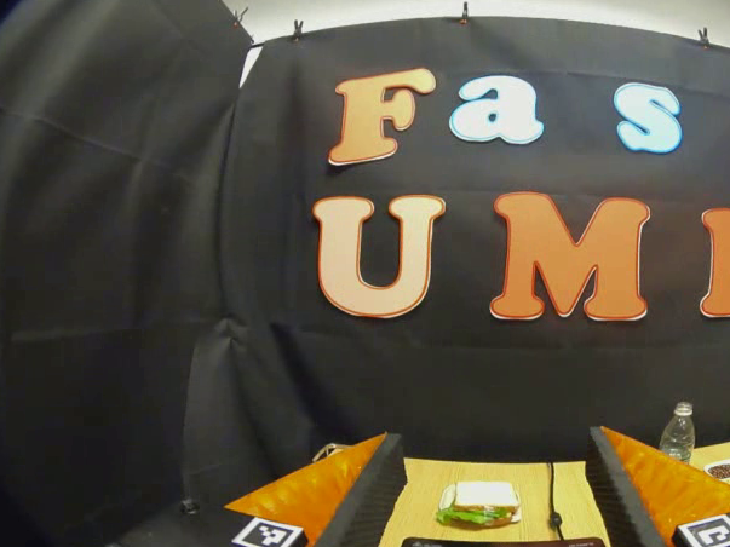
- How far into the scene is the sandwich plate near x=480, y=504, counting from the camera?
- about 44.5 cm
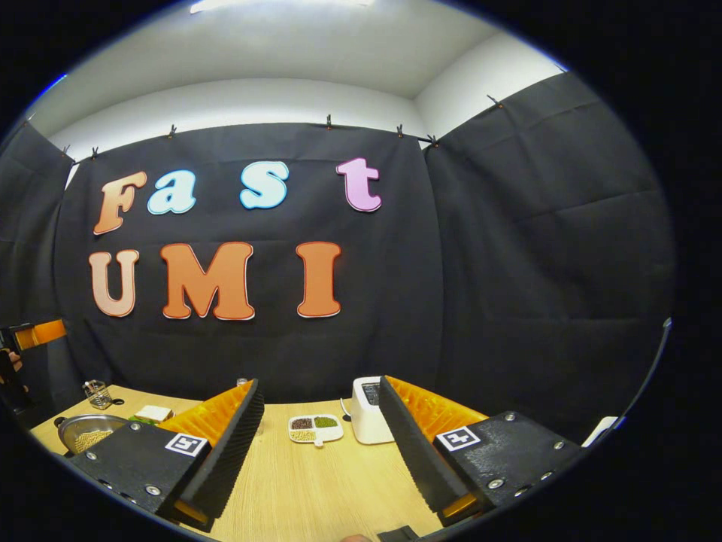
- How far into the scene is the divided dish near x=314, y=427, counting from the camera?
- about 53.0 cm
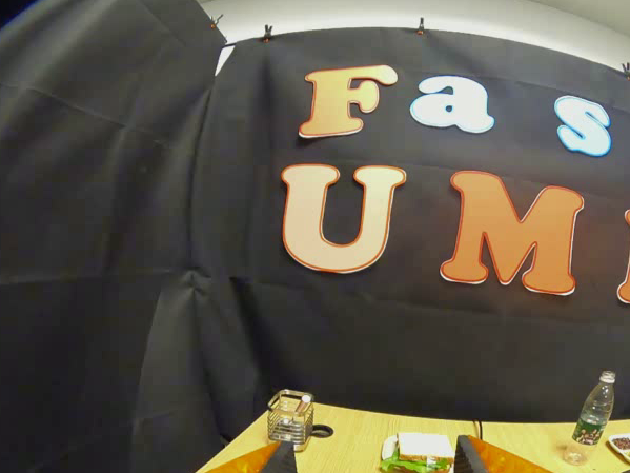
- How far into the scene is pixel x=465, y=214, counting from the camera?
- about 74.4 cm
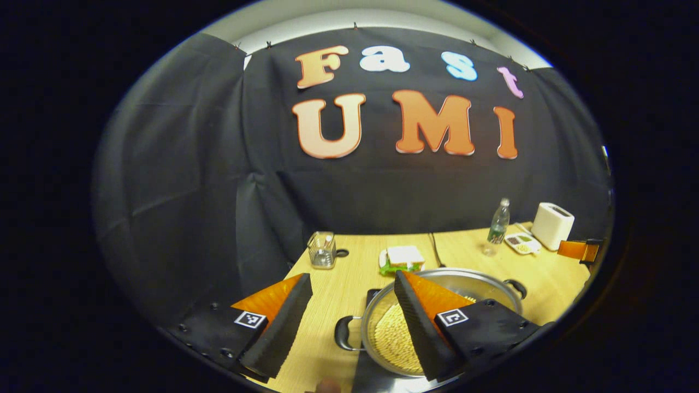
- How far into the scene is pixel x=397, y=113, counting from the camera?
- about 60.4 cm
